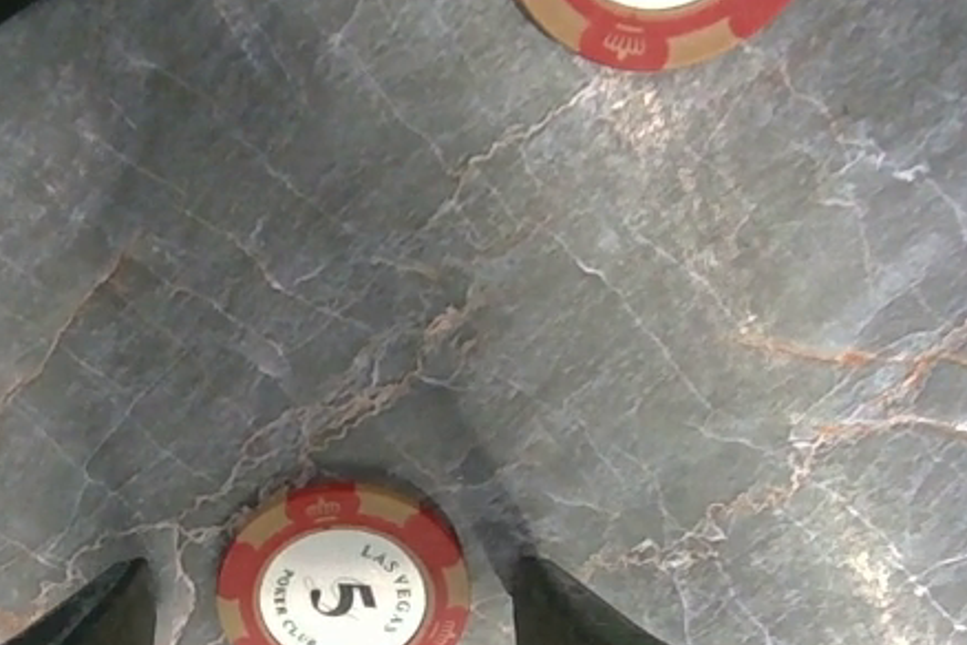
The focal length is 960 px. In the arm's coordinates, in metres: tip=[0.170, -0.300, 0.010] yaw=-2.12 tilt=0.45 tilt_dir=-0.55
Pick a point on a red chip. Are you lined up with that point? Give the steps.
Red chip: pixel (341, 595)
Where the gripper would land: (333, 584)
Offset right in the image ≈ 0.001 m
Offset up in the image ≈ 0.000 m
Image right, in the arm's axes = (cos(yaw), sin(yaw)) = (cos(-2.12), sin(-2.12)) = (-0.522, -0.853)
Image up, in the arm's axes = (-sin(yaw), cos(yaw)) = (0.853, -0.522)
Move = offset right × image right + offset up × image up = 0.001 × (-0.522, -0.853) + 0.000 × (0.853, -0.522) = (-0.001, -0.001) m
New position = tip + move = (0.170, -0.300) + (-0.001, -0.001) = (0.169, -0.301) m
Length of the move = √((-0.001)² + (-0.001)²) = 0.001 m
Lined up (within 0.02 m)? 0.001 < 0.02, so yes
